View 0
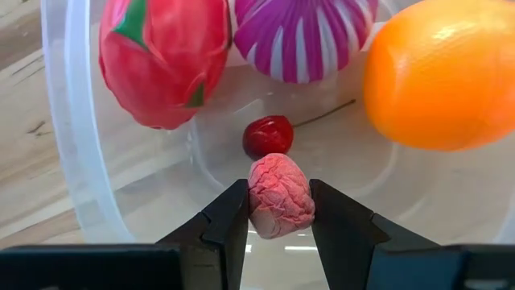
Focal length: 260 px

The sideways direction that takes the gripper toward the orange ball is right.
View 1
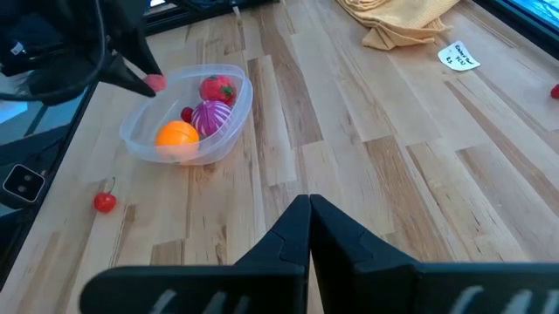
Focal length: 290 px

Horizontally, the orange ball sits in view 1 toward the left.
